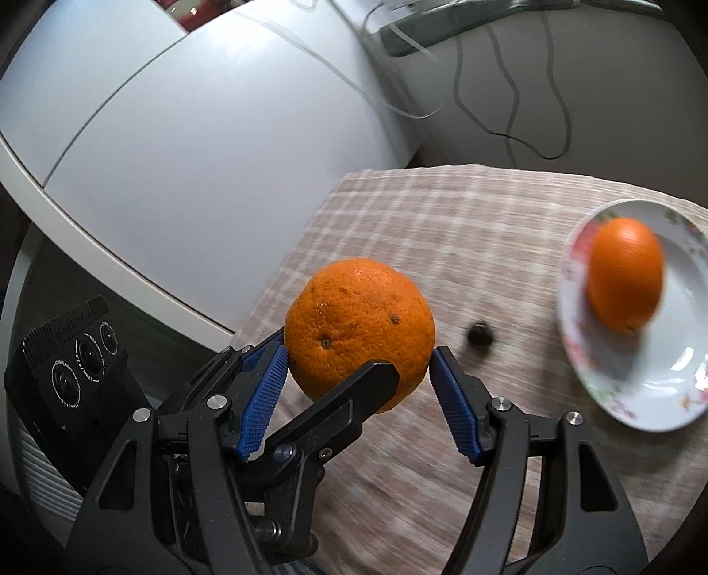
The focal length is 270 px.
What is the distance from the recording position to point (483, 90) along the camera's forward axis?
0.391 m

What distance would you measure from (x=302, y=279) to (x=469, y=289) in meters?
0.224

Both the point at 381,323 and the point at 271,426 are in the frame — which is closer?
the point at 381,323

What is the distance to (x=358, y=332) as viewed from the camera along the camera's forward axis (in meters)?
0.103

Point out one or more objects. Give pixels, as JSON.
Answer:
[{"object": "flowered plate", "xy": [663, 398]}]

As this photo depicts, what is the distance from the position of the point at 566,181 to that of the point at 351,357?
0.947 feet

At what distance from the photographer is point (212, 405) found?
0.069 m

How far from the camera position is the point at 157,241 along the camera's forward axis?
0.307 meters

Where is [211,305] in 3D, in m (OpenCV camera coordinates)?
(-0.226, 0.041, 0.385)

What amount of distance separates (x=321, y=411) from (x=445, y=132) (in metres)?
0.659

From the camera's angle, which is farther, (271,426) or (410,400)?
(271,426)

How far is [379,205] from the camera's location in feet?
1.200

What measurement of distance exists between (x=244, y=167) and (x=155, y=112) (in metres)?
0.178

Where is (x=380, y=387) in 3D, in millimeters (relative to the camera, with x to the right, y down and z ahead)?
(9, 38, 91)

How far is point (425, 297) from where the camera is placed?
248 mm

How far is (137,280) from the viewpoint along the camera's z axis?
0.290 m

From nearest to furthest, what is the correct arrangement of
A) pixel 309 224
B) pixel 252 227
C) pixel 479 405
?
pixel 479 405 < pixel 252 227 < pixel 309 224

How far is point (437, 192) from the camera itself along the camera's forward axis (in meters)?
0.314
